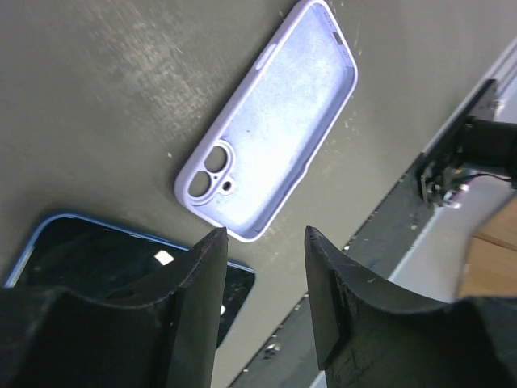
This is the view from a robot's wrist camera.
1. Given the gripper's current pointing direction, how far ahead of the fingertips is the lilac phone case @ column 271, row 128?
0.087 m
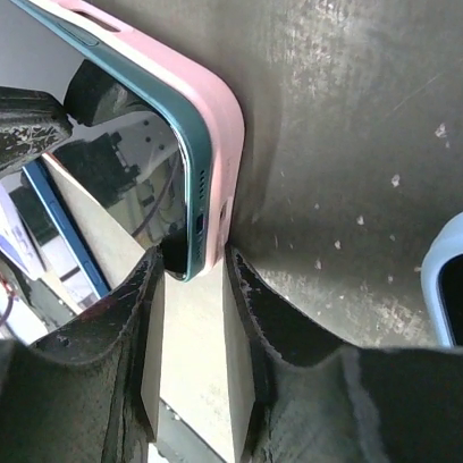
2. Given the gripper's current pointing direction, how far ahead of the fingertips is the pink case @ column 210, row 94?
0.005 m
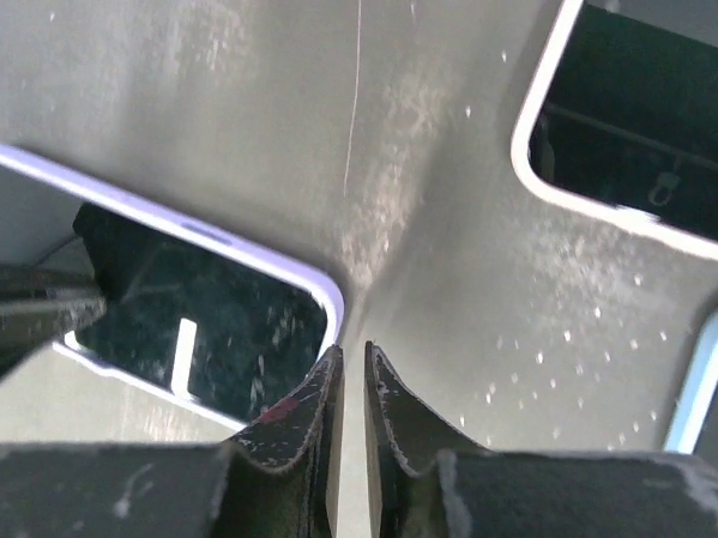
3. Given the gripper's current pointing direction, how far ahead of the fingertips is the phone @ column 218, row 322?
0.020 m
